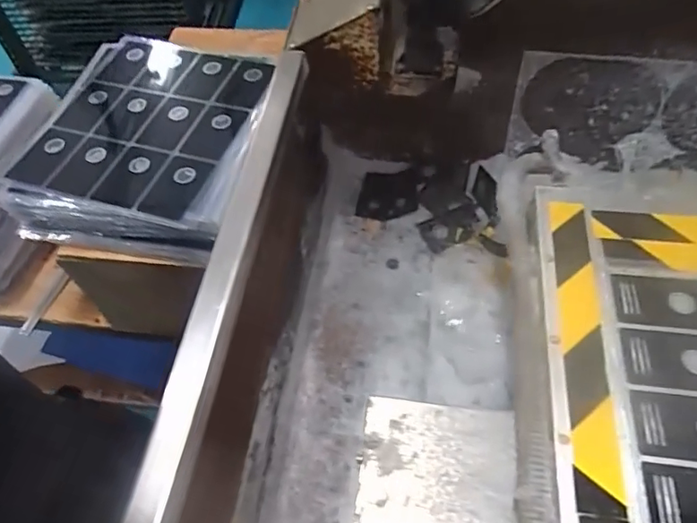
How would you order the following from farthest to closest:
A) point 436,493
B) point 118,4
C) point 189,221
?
point 118,4 > point 189,221 > point 436,493

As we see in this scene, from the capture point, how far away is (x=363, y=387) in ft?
2.379

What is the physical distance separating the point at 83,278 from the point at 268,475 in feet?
1.182

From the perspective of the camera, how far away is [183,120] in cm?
70.8

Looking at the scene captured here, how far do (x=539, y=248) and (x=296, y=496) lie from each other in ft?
1.343

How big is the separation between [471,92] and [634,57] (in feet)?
0.696

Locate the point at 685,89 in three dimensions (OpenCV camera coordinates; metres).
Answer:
(0.461, -0.236, 0.746)

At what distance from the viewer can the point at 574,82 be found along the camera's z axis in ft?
2.513

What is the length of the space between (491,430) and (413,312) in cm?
26.3

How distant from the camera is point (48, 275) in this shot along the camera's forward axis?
0.917 meters

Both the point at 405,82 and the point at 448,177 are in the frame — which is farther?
the point at 448,177

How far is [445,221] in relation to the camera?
875mm

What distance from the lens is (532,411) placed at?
52.6 cm

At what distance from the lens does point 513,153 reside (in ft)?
2.609

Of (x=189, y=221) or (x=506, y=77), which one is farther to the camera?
(x=506, y=77)

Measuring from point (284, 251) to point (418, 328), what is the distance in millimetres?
221

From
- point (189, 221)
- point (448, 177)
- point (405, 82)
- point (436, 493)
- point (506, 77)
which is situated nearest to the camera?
point (436, 493)

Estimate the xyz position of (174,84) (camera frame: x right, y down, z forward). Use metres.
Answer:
(-0.249, -0.252, 0.766)

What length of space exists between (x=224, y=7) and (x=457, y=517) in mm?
1890

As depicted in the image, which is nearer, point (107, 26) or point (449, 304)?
point (449, 304)

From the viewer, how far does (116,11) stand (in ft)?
5.656

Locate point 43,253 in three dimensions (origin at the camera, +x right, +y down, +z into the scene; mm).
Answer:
(-510, -13, 898)

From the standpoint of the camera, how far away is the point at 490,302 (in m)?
0.765
